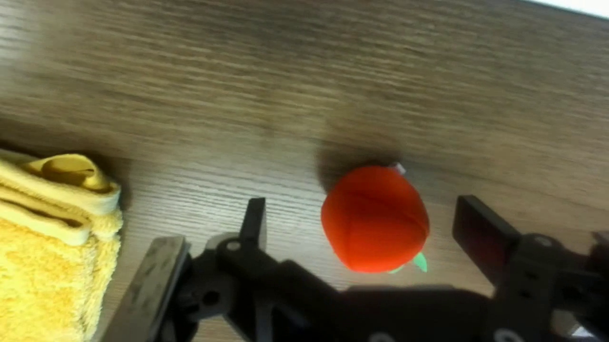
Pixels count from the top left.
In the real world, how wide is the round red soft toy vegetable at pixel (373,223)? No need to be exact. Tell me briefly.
5 centimetres wide.
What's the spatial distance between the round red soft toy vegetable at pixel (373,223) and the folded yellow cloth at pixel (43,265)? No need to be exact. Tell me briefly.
Around 18 centimetres.
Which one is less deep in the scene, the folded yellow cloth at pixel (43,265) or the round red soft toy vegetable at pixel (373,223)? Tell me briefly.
Should be the round red soft toy vegetable.
